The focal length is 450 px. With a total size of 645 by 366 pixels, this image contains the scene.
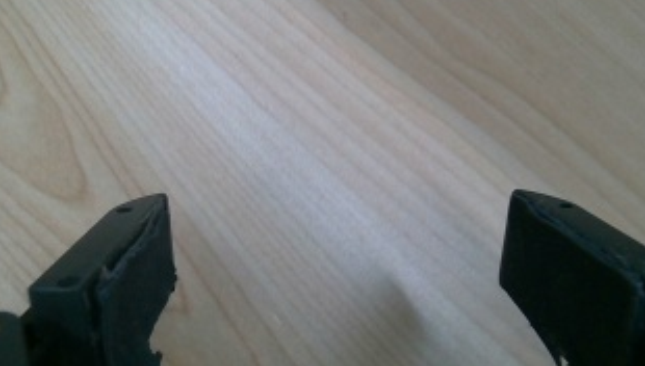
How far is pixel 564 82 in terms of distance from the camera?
16.7cm

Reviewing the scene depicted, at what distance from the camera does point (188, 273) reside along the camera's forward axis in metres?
0.115

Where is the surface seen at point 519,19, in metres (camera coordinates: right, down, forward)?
(0.074, -0.062, 0.175)

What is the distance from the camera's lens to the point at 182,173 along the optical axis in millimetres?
124

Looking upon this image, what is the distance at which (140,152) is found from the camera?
12.4cm

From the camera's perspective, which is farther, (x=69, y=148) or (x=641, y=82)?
(x=641, y=82)

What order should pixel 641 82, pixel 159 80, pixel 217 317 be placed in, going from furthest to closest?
pixel 641 82 → pixel 159 80 → pixel 217 317

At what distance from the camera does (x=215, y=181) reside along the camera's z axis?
12.5 cm

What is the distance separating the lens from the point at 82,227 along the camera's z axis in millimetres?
113

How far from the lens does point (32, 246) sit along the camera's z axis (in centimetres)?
10.9

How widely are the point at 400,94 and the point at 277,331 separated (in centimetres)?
8.4

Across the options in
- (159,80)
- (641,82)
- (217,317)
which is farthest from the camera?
(641,82)

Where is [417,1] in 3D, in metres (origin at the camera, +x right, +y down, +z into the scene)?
(0.034, -0.067, 0.168)

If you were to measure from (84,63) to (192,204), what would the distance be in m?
0.055

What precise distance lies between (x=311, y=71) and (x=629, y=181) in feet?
0.370

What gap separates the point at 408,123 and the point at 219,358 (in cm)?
8.9

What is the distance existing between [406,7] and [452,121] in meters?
0.048

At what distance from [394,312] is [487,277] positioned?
0.031m

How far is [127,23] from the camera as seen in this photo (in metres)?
0.139

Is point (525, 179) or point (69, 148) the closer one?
point (69, 148)

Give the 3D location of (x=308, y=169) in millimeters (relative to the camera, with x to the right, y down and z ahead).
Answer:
(-4, -4, 133)

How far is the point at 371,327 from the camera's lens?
0.120 m

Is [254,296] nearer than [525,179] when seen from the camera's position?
Yes
